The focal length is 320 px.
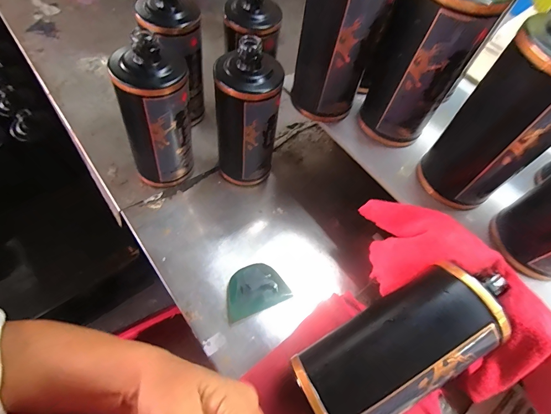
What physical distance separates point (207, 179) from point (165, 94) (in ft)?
0.53

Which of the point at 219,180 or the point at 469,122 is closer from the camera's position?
the point at 469,122

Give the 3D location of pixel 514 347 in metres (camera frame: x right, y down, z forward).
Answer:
(0.203, 0.120, 0.270)

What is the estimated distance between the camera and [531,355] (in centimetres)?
26.5

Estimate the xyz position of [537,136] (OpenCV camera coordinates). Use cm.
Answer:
(20.9, -5.6, 25.2)

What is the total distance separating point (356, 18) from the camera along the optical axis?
0.950 feet

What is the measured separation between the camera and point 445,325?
0.25 metres

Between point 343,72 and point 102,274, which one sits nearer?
point 343,72

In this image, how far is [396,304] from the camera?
0.28m

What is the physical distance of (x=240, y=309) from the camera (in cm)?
37.2

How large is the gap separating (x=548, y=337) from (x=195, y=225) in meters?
0.38

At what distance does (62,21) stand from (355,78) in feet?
2.00

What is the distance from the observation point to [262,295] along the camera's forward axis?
37.9 centimetres

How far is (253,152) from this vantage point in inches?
16.45

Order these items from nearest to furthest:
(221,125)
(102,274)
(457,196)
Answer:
(457,196)
(221,125)
(102,274)

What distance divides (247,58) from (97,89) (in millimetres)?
325

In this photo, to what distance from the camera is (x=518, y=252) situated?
303 mm

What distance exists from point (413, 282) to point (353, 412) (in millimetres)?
118

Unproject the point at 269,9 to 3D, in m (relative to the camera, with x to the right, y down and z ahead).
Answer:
(-0.008, -0.259, 0.416)

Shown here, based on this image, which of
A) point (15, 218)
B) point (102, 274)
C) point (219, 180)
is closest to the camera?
point (219, 180)

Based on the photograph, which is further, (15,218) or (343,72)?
(15,218)

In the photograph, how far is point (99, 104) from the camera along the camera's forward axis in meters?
0.51

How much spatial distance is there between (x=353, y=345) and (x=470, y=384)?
13.7 centimetres
